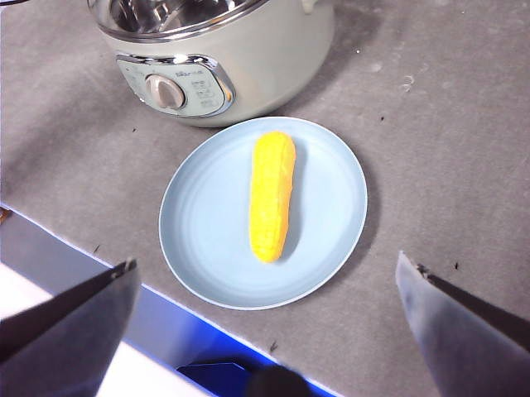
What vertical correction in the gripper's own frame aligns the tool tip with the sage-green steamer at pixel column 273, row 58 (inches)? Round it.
Up 3 inches.

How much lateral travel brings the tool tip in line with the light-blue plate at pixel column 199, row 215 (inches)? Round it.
Left 3 inches.

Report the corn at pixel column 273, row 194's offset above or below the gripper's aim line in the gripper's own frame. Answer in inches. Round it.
Down 2 inches.

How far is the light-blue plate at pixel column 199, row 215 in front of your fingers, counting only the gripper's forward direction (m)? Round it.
0.24 metres.

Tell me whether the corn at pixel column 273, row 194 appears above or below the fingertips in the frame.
Above.

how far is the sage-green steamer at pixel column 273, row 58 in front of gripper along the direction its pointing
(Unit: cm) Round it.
26 centimetres.

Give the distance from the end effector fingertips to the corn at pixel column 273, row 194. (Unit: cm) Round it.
21 centimetres.

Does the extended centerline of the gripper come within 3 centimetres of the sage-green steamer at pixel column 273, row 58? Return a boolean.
False

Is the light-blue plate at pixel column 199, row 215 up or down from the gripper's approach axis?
Down.

